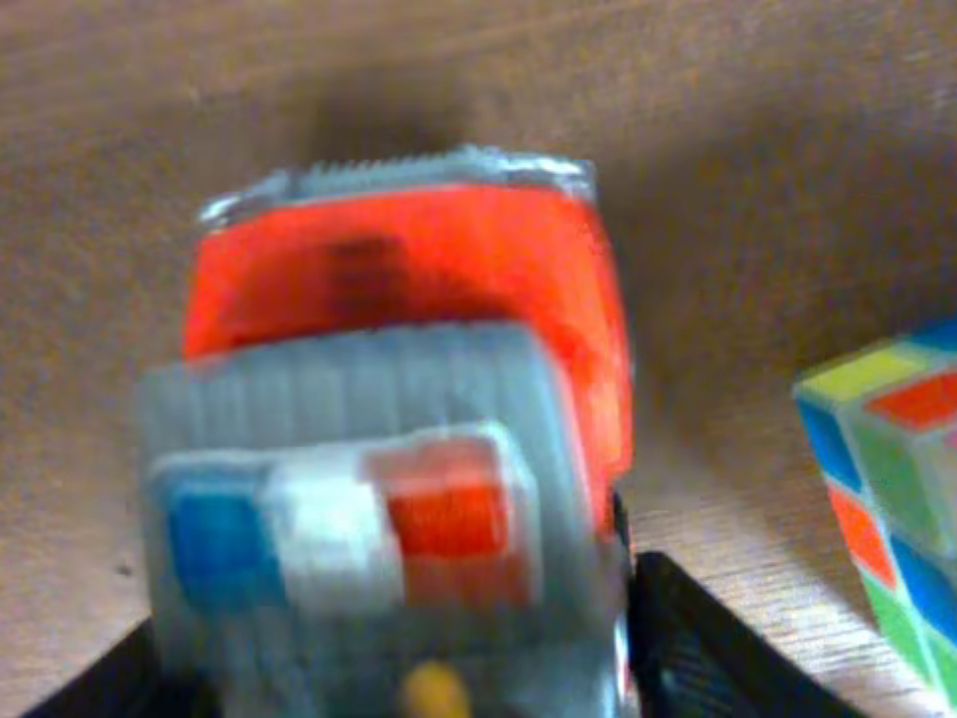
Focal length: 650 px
[request] How far should the hand move laterally to line up with the colour cube?
[reply] Estimate: 6.7cm right.
[request] Up or down, going by the wrist camera, to point the end effector at the colour cube?
[reply] The answer is up.
